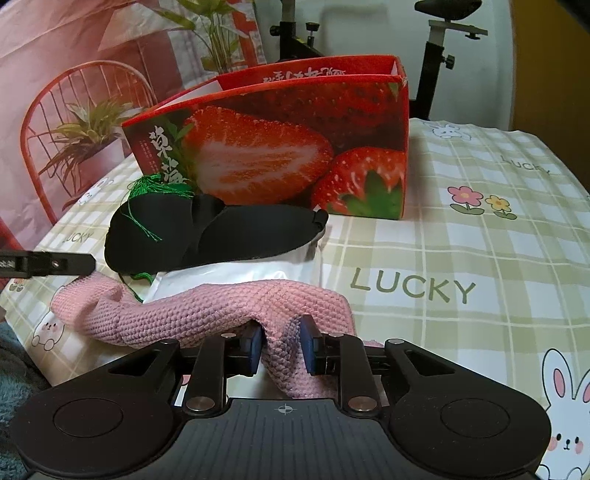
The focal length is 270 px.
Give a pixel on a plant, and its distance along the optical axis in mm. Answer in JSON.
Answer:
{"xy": [84, 136], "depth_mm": 523}

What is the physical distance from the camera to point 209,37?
0.679 meters

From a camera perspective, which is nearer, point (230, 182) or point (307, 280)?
point (307, 280)

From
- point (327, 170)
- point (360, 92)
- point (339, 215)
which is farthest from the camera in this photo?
point (339, 215)

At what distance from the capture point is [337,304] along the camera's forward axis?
0.475 ft

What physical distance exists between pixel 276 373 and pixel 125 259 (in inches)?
7.78

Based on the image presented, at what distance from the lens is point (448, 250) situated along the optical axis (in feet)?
0.645

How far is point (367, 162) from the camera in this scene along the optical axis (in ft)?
0.678

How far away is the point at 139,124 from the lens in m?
0.254

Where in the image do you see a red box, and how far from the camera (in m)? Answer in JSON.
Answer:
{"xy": [287, 147], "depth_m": 0.223}

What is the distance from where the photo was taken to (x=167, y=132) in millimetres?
252

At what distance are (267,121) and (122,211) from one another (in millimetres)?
179

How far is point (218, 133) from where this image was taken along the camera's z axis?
0.769ft

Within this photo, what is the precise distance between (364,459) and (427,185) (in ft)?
0.961

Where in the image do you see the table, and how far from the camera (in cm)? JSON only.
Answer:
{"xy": [479, 259], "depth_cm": 18.2}

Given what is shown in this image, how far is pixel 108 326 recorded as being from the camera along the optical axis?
167mm

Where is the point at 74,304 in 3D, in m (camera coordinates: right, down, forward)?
(-0.166, 0.037, 0.172)

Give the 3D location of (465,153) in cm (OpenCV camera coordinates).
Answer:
(26.0, -14.8, 30.7)

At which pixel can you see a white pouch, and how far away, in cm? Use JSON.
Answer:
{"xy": [243, 271], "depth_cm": 20.9}

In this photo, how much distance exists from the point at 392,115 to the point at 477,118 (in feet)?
3.868

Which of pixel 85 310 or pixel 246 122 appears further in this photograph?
pixel 246 122
